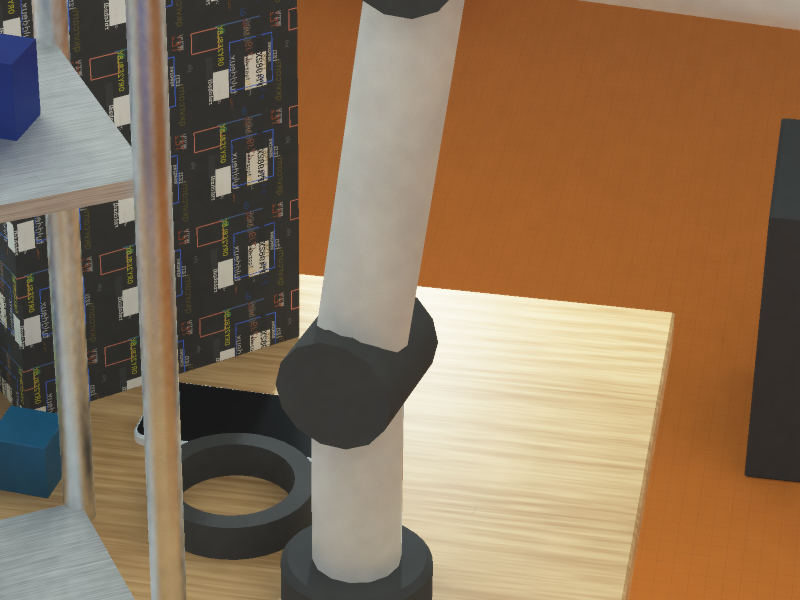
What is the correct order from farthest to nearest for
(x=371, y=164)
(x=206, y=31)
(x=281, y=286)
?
(x=281, y=286), (x=206, y=31), (x=371, y=164)

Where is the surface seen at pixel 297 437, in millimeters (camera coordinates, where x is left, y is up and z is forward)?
(66, -89, 1772)

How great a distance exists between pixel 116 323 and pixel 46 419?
0.321ft

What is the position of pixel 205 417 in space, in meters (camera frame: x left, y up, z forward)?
(0.127, -0.076, 1.790)

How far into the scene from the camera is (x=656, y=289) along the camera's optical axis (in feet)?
10.670

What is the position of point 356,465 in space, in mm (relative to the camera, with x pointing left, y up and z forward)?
(25, -94, 1555)

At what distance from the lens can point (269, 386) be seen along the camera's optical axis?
183.7 cm

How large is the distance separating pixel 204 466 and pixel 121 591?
0.135m

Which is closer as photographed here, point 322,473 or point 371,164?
point 371,164

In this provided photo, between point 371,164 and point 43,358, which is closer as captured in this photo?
point 371,164

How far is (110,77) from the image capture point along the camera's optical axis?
1.707 metres

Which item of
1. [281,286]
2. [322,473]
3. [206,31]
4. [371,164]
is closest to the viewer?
[371,164]

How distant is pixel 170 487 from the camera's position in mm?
1496

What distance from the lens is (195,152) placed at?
1.769 meters

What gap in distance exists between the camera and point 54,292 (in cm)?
161.7

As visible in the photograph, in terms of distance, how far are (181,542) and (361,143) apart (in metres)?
0.250

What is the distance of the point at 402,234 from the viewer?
58.00 inches

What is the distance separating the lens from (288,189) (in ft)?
5.985

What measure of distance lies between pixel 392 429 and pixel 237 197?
1.002 feet

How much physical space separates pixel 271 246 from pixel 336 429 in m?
0.330

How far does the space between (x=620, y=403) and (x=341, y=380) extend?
0.361m

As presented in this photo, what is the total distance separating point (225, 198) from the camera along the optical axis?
180.0 centimetres
